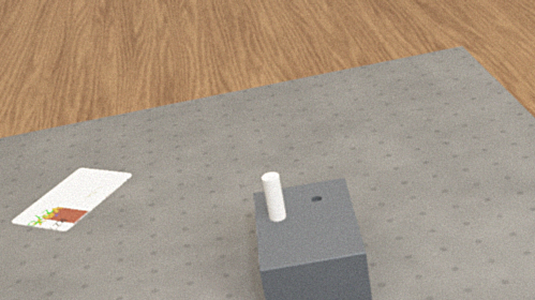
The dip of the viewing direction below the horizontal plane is 26°.
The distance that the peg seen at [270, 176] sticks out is 2.9 centimeters.
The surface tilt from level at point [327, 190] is 0°.
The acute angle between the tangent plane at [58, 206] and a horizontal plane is 0°.
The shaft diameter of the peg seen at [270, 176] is 1.0 centimeters.
